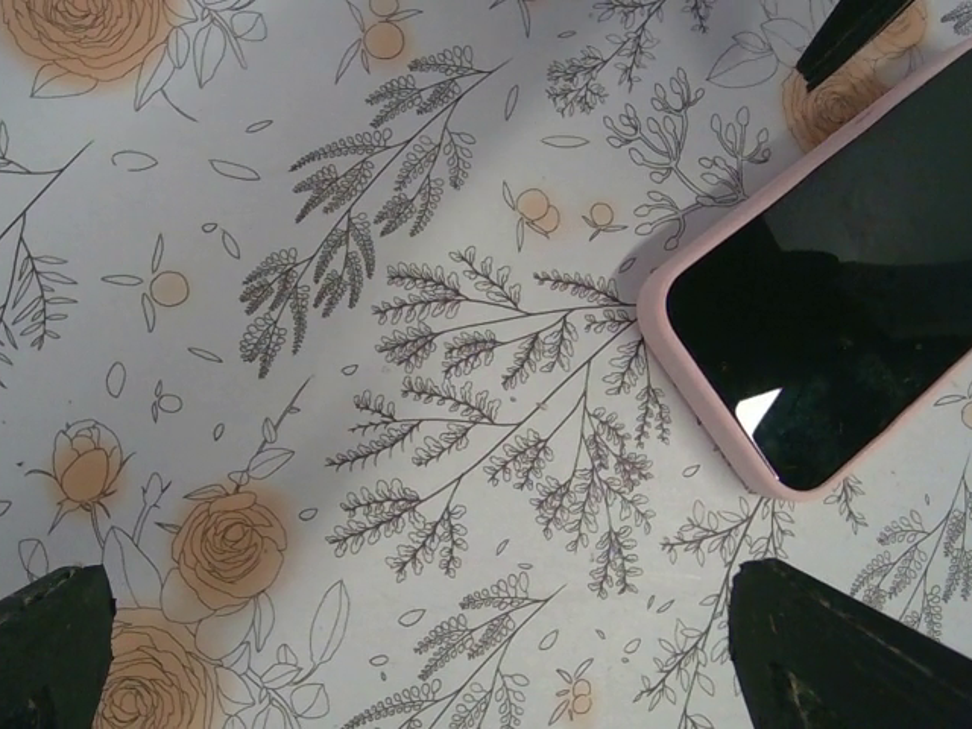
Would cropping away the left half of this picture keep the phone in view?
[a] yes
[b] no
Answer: [a]
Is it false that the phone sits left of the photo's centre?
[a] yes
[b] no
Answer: [a]
